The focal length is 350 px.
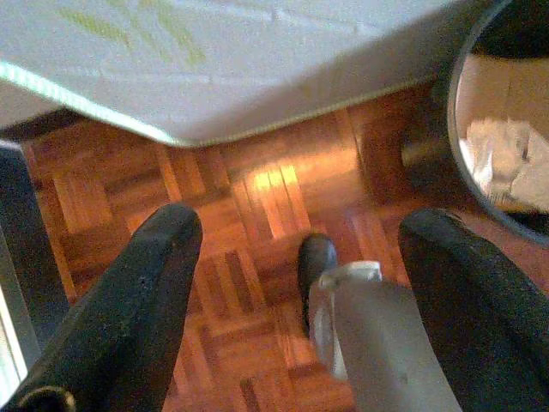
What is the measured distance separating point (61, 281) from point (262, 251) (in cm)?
41.2

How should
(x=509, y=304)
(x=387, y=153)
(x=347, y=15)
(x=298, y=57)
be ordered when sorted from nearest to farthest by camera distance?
(x=509, y=304) → (x=347, y=15) → (x=298, y=57) → (x=387, y=153)

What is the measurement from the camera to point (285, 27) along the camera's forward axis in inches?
11.13

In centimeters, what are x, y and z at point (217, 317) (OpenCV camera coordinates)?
(-10.9, 20.7, 65.6)

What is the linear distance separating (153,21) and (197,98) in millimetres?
154

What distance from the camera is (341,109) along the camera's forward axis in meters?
0.622

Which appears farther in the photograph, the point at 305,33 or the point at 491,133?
the point at 491,133

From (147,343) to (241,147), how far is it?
596mm

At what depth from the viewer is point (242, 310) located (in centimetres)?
65.1

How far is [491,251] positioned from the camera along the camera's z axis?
2.91 inches

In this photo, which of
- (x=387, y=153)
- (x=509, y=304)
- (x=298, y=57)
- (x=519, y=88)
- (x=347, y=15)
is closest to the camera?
(x=509, y=304)

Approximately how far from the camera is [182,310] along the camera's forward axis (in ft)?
0.277

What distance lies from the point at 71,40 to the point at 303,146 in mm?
449

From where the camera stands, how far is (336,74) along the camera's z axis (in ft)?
1.413

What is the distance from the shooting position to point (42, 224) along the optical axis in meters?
0.686

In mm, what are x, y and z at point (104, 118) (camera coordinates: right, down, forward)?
(-174, -91, 353)

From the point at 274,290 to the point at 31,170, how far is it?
0.525 meters

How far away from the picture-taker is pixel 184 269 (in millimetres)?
85

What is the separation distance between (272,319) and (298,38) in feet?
1.621

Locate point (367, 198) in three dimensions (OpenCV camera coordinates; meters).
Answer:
(0.165, -0.015, 0.625)

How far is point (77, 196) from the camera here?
673 millimetres

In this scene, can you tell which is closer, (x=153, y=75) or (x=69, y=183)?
(x=153, y=75)

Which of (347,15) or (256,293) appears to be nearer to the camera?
(347,15)
